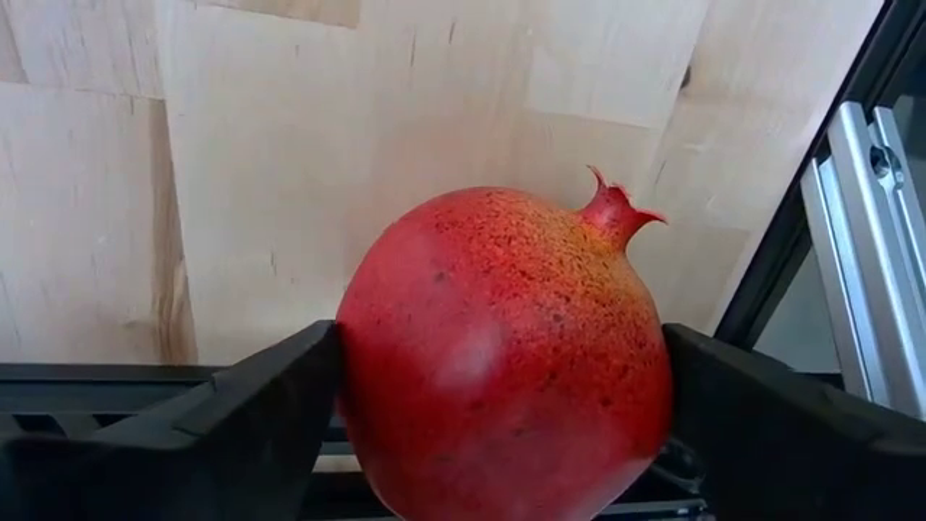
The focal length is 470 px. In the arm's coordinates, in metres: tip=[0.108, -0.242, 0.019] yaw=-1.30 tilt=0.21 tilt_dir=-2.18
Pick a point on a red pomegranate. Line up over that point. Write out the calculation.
Red pomegranate: at (507, 361)
Going straight down, the gripper lands at: (509, 345)
Offset right in the picture ≈ -0.006 m
Offset up in the picture ≈ 0.018 m (measured in the arm's xy plane; from this camera angle, the point appears below the landing spot)
Picture right, in the arm's axes = (cos(yaw), sin(yaw)) = (cos(-1.30), sin(-1.30)) = (0.267, -0.964)
Picture up, in the arm's axes = (-sin(yaw), cos(yaw)) = (0.964, 0.267)
Move = offset right × picture right + offset up × picture up = -0.006 × (0.267, -0.964) + 0.018 × (0.964, 0.267) = (0.016, 0.011) m
Target = tip + move = (0.108, -0.242) + (0.016, 0.011) = (0.124, -0.231) m
Length of the move = √(0.016² + 0.011²) = 0.019 m
Lined up before moving (within 0.02 m)? 0.019 < 0.02, so yes
